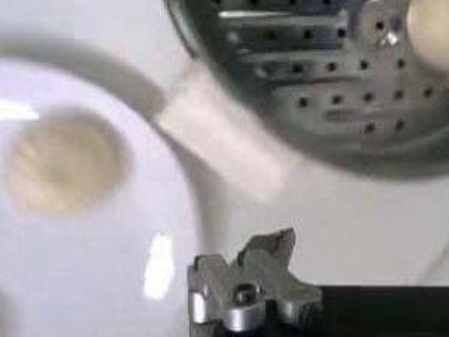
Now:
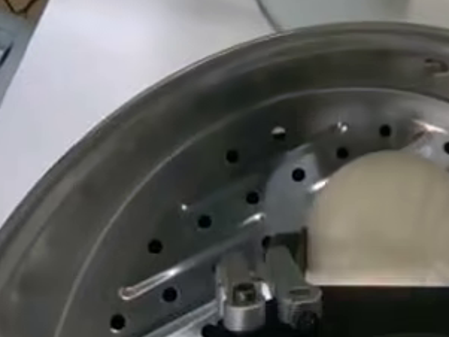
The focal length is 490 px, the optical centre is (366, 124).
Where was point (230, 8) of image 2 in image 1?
out of view
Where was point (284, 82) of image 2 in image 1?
out of view
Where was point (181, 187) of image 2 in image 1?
out of view
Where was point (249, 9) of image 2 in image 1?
out of view
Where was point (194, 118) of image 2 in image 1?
out of view
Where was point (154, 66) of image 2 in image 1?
out of view
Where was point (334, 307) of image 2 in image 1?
on the gripper
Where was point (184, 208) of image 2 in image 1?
out of view
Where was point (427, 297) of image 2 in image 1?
on the gripper
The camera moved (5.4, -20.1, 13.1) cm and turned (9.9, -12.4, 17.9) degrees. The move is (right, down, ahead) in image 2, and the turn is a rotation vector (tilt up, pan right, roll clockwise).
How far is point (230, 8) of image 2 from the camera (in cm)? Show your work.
In image 1: out of view, so can't triangulate
Depth ≈ 40.6 cm
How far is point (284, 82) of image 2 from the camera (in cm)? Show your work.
In image 1: out of view, so can't triangulate
Depth ≈ 24.2 cm
